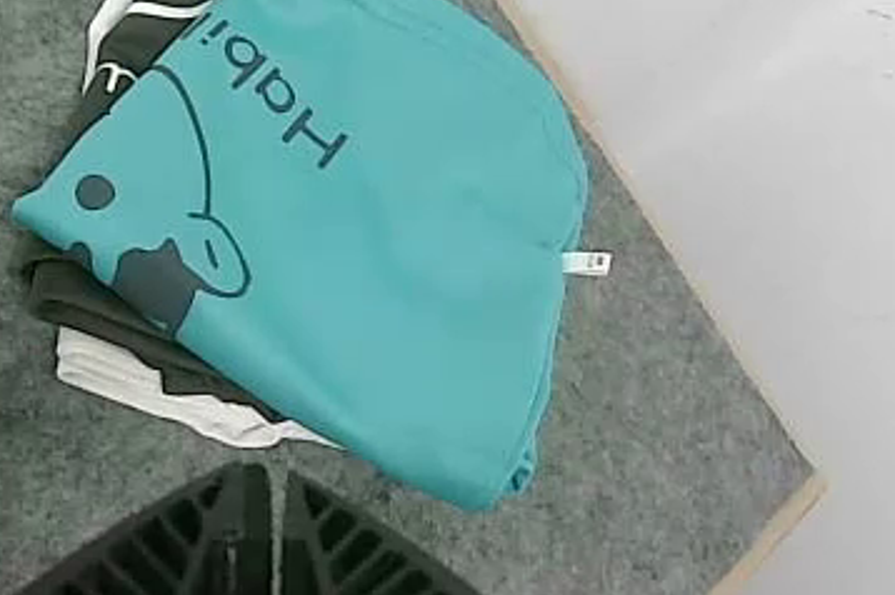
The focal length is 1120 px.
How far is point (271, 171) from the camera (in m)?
0.317
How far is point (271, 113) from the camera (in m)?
0.325
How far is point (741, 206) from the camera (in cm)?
50.6
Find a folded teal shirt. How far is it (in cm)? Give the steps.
Position in the image: (348, 201)
Edges: (160, 58), (551, 340)
Span in pixels = √((551 - 160)² + (340 - 58)²) = 482 px
Real span ≈ 13.9 cm
Depth = focal length · real span / span in pixels = 1120 · 13.9 / 482 = 32.3 cm
